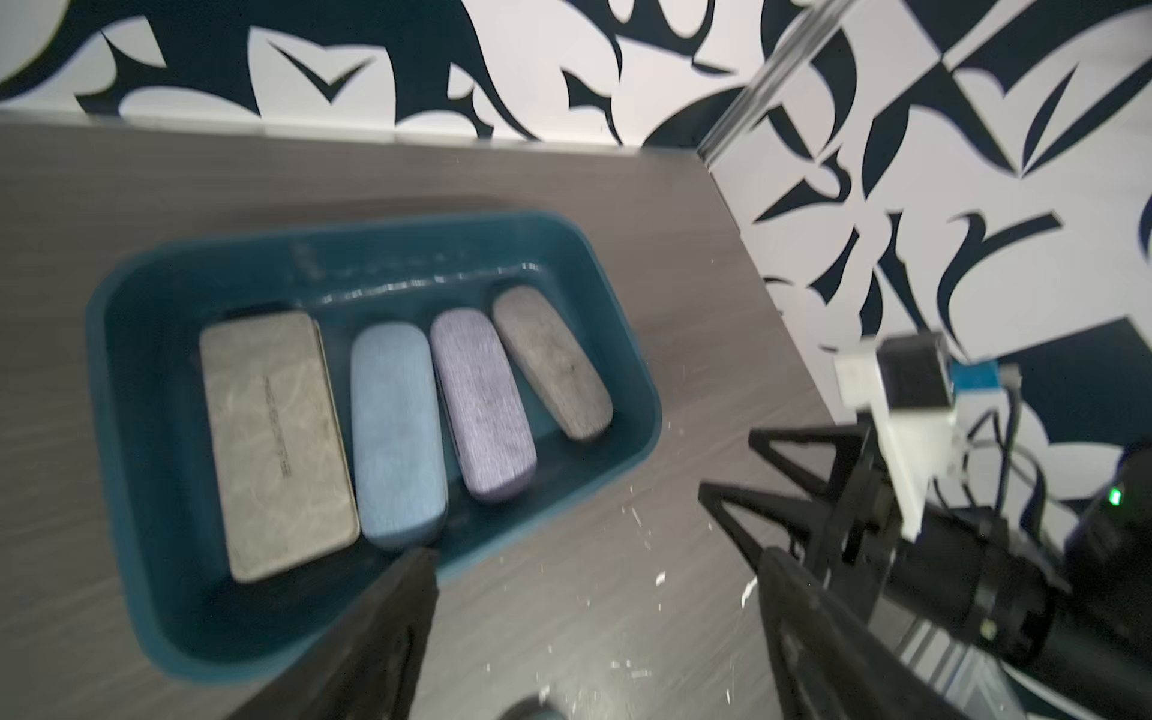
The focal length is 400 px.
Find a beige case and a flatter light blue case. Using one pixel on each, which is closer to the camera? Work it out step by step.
Beige case: pixel (278, 448), depth: about 25.4 cm
Flatter light blue case: pixel (398, 448), depth: about 28.5 cm
Depths: 25.4 < 28.5
Closer to the camera: beige case
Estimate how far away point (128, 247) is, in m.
0.306
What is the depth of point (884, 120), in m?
0.540
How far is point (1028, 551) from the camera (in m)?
0.192
